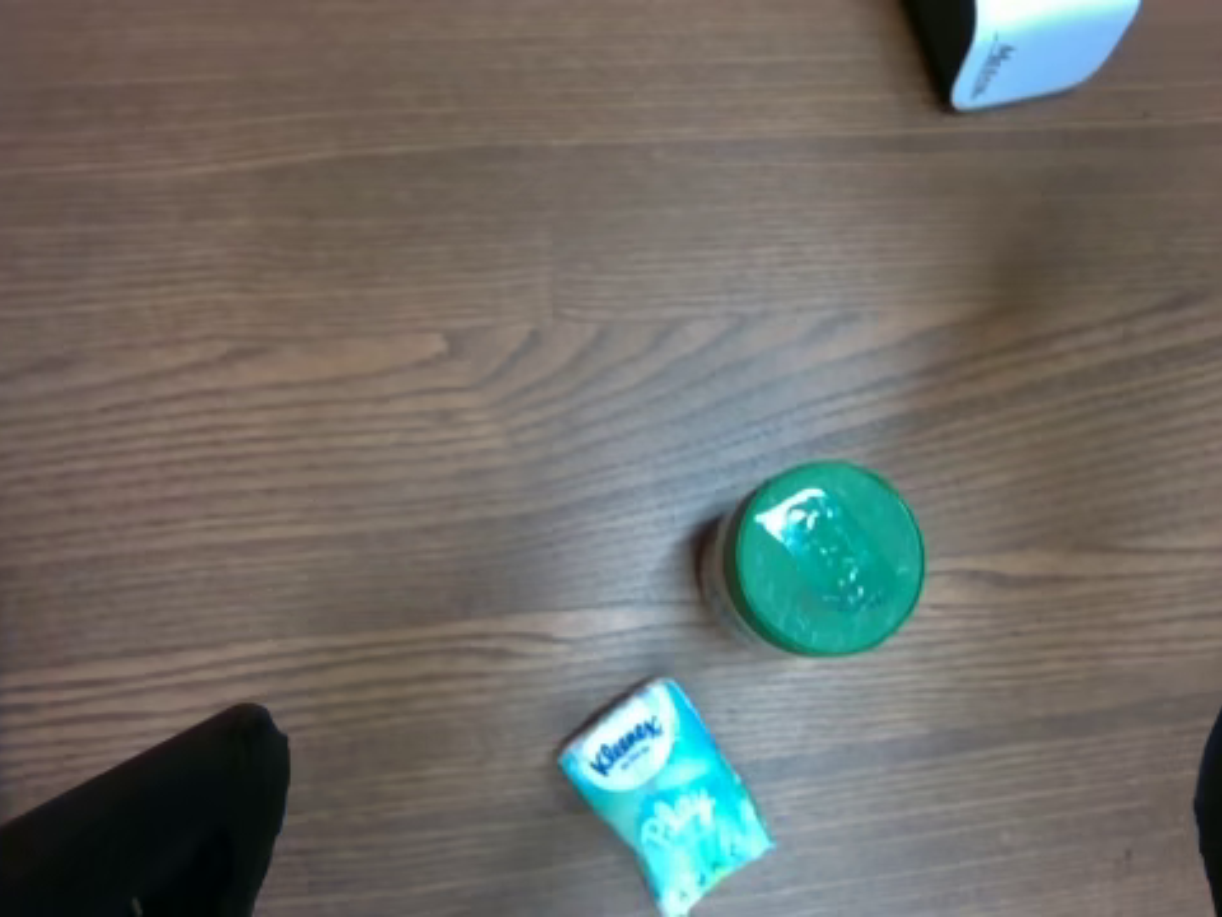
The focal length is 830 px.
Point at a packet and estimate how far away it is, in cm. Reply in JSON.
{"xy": [645, 765], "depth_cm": 30.2}
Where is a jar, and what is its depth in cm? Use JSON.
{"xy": [813, 551], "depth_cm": 27.1}
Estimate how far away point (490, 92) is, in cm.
38.1
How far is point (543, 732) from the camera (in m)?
0.33
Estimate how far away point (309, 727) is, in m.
0.32
